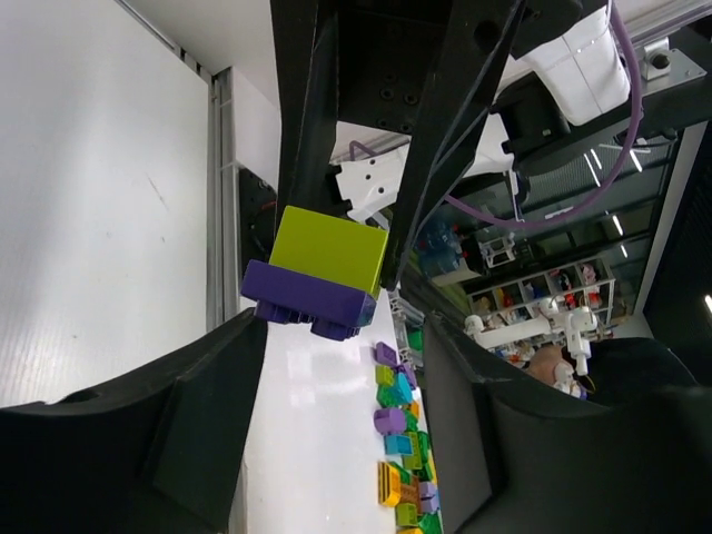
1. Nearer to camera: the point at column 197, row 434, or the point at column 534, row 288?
the point at column 197, row 434
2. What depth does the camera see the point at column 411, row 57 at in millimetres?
162 millimetres
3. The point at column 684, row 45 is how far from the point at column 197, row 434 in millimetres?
946 millimetres
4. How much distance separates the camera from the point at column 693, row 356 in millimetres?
4325 millimetres
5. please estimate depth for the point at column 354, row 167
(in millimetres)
506 millimetres
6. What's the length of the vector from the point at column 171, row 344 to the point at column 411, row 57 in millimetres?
354 millimetres
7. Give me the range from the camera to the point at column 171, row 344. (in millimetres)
415 millimetres
